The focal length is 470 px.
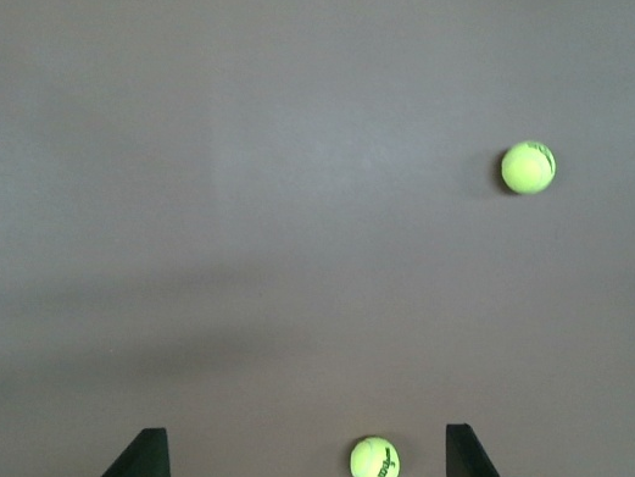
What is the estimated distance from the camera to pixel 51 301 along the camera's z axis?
615 millimetres

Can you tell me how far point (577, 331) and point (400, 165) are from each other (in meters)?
0.367

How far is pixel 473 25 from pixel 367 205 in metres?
0.277

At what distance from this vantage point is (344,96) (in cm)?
62.2

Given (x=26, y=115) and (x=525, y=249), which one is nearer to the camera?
(x=26, y=115)

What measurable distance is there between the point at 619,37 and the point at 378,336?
1.750 ft

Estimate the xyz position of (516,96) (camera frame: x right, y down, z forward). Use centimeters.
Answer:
(27.2, -19.3, 64.0)

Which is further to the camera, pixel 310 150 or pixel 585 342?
pixel 585 342

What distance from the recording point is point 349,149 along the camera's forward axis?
63.0cm

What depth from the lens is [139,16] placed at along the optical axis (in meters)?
0.593

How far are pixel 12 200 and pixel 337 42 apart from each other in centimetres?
45.2

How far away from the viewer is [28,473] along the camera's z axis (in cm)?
63.3

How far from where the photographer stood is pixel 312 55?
61.4 cm

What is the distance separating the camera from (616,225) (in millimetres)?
668

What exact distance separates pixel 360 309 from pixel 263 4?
0.412 m

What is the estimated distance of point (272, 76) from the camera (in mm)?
612

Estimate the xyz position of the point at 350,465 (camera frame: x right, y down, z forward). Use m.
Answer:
(0.048, 0.331, 0.671)

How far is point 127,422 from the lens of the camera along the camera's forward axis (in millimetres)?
638

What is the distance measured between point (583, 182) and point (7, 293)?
2.589 feet

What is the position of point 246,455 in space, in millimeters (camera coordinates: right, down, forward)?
(-100, 307, 656)
